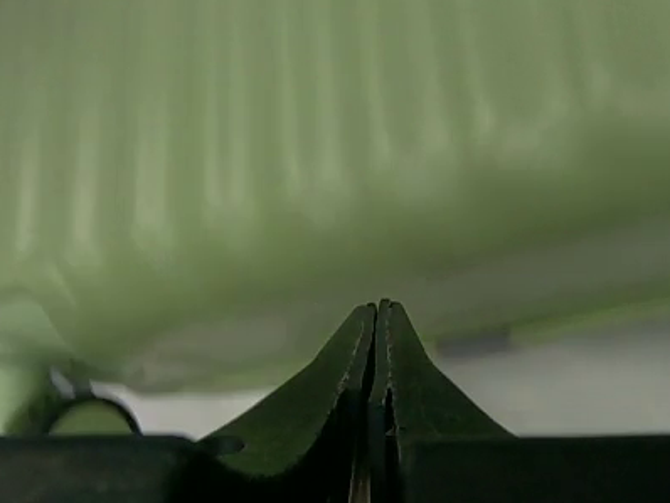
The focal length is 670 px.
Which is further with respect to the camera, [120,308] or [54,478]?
[120,308]

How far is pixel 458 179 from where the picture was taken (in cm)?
18.3

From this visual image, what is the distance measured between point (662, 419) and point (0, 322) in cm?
31.2

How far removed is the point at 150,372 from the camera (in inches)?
11.36

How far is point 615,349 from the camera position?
1.170 feet

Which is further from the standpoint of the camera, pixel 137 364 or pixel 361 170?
pixel 137 364

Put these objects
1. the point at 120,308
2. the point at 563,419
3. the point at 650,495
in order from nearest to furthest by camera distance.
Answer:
1. the point at 650,495
2. the point at 120,308
3. the point at 563,419

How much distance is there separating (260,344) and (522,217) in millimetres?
125

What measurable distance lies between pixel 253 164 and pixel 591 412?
248 millimetres

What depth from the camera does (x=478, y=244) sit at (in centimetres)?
19.7

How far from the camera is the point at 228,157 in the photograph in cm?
21.9

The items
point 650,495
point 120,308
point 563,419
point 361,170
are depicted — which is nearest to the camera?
point 650,495

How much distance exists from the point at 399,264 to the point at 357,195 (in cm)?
2.7

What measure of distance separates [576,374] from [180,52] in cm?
26.6

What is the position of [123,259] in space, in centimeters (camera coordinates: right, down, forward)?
(-7.0, 0.3, 23.1)

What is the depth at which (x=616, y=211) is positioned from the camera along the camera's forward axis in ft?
0.590

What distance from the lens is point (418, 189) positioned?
18.8cm

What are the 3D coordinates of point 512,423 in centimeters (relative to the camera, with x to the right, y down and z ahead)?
(10.2, 9.9, 37.7)

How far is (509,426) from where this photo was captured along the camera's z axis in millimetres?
378

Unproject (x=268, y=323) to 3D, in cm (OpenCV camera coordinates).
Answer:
(-2.4, 2.6, 24.7)

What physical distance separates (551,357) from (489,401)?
0.045 meters

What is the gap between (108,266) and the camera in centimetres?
23.4

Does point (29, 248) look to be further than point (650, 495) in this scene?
Yes
